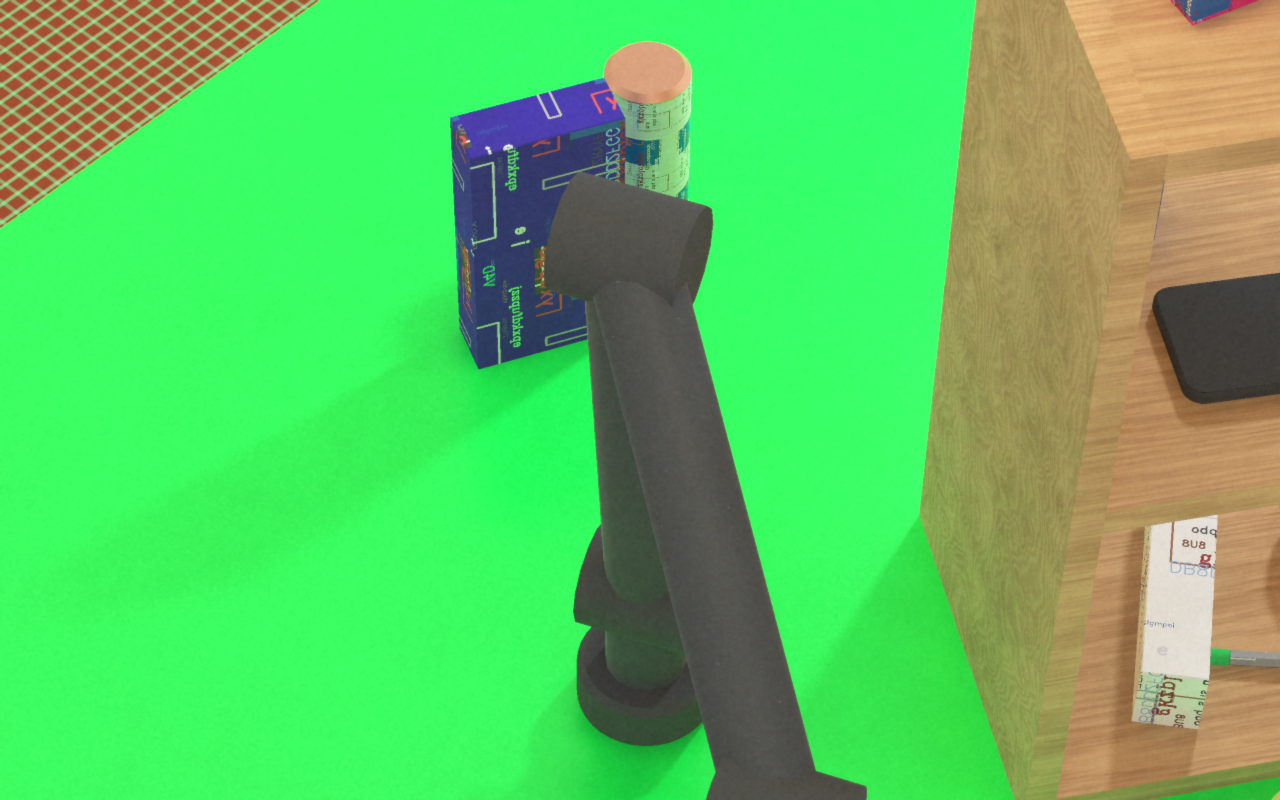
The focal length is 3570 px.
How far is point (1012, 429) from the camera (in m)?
1.847
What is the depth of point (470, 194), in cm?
205.4
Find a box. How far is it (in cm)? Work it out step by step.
Pixel: (1175, 622)
Edge pixels: (1139, 617), (1211, 622)
Size in the image = sqrt((1211 - 1139)^2 + (622 - 617)^2) = 72 px
True size ≈ 4.0 cm
Distance from the camera = focal length * true size / size in the image = 3570 * 4.0 / 72 = 198.3 cm
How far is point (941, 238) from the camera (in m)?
2.244
